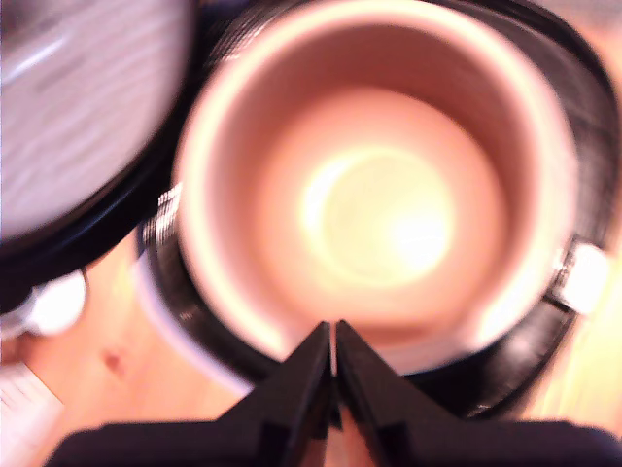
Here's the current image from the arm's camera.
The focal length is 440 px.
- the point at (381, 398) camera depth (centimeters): 8.6
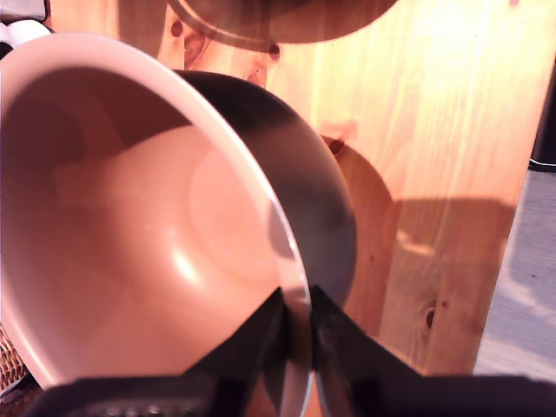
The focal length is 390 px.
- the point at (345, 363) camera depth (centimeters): 8.3
